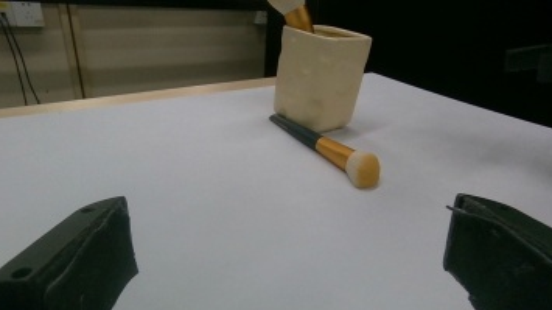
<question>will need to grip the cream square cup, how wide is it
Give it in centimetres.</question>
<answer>Approximately 9.6 centimeters.</answer>
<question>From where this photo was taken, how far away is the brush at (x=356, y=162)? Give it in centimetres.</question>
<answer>Approximately 31.1 centimeters.</answer>
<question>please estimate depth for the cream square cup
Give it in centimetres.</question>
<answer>Approximately 35.3 centimeters.</answer>
